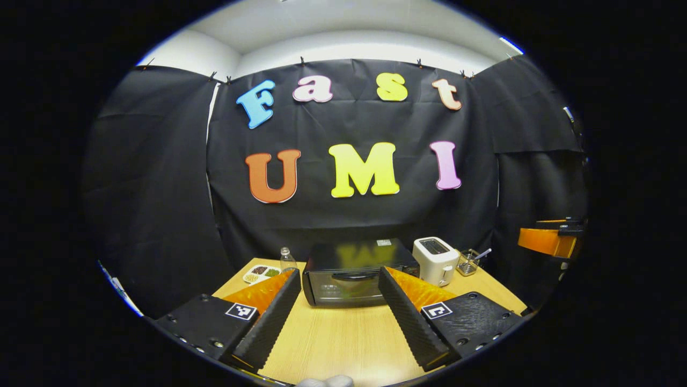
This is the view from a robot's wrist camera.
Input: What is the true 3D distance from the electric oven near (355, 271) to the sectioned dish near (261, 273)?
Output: 18.8 in
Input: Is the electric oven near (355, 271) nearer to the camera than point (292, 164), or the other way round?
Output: the electric oven near (355, 271)
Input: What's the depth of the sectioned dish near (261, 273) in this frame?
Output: 25.3 in
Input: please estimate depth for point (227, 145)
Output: 32.2 in
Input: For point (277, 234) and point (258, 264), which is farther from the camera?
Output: point (277, 234)
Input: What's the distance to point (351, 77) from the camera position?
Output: 30.7 in
